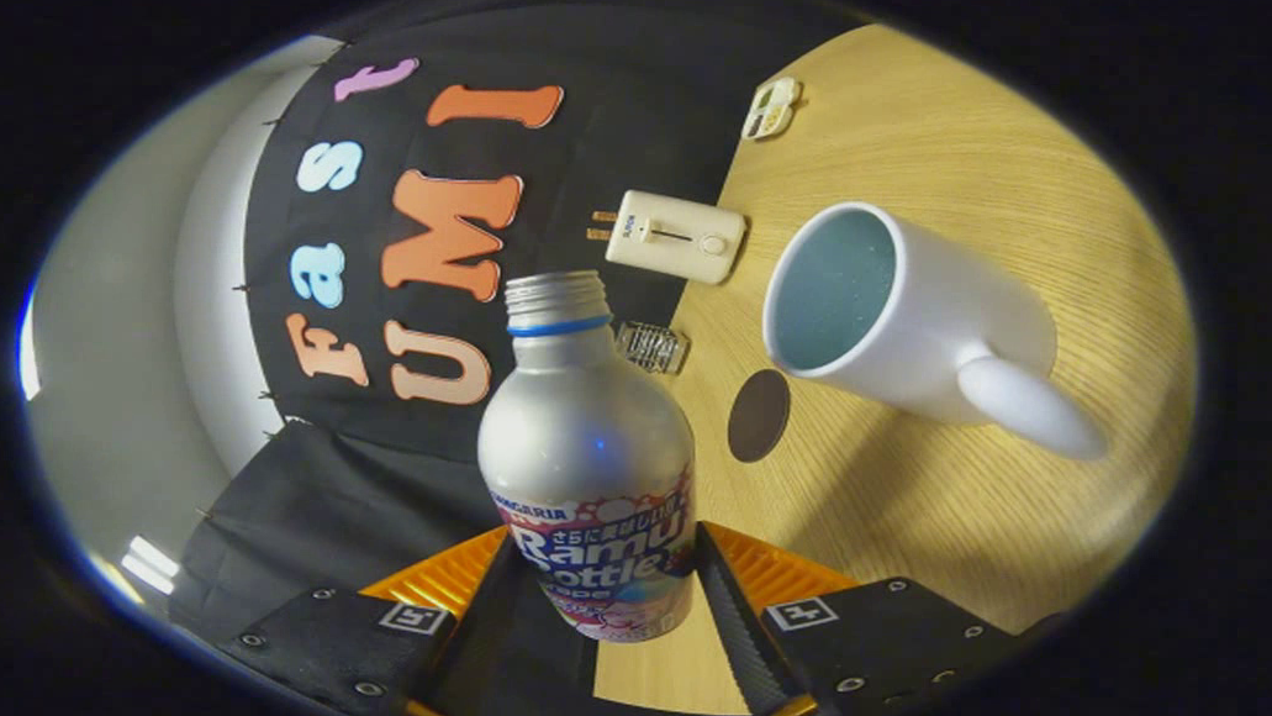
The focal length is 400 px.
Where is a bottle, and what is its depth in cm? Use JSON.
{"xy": [586, 470], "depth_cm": 10.0}
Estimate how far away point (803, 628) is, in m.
0.06
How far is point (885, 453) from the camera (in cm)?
17.9
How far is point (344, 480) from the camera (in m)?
1.29
